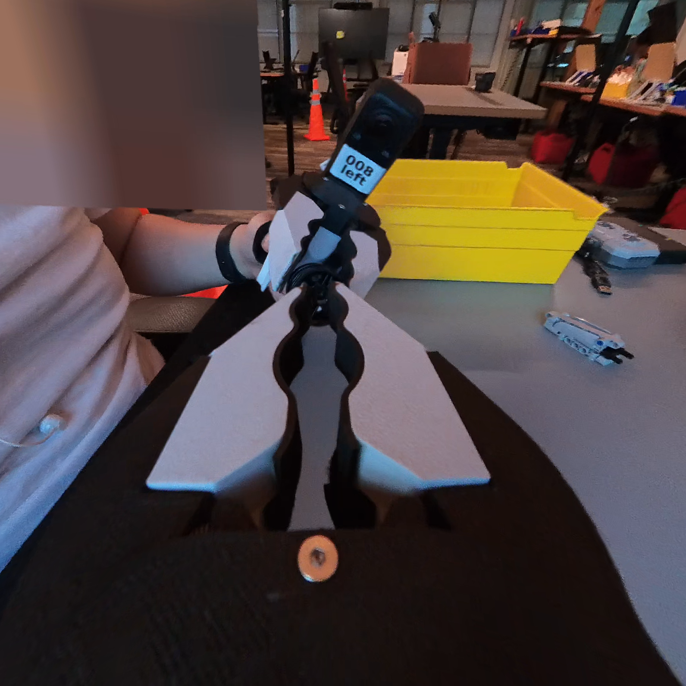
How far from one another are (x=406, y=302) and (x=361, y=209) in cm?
15.9

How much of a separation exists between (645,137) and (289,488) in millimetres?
4173

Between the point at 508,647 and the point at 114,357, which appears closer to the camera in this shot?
the point at 508,647

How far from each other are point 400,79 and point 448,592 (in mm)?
3904

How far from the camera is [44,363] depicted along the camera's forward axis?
218 millimetres

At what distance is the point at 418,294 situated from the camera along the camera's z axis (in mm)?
427

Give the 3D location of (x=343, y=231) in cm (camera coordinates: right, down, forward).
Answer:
(0.1, -8.9, 26.7)

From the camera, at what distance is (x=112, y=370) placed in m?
0.263

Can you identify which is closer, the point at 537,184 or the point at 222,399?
the point at 222,399

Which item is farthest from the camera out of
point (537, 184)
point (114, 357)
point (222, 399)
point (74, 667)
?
point (537, 184)

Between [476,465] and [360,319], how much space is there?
2.14 inches

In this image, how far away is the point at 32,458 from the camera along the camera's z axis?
20.5 cm

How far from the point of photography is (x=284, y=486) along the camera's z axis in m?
0.235

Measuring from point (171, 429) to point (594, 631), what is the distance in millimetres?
76

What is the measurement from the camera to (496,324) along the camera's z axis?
38.7 cm

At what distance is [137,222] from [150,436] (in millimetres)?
416

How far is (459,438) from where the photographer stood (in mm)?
75

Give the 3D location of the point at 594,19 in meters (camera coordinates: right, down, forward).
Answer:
(3.592, -4.644, 4.800)

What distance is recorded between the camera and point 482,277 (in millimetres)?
445

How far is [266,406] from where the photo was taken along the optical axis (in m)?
0.080

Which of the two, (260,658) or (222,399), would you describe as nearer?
(260,658)

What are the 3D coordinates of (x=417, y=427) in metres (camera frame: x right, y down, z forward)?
(0.016, 0.018, 0.077)

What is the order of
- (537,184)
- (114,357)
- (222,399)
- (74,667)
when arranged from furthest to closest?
(537,184) > (114,357) > (222,399) > (74,667)
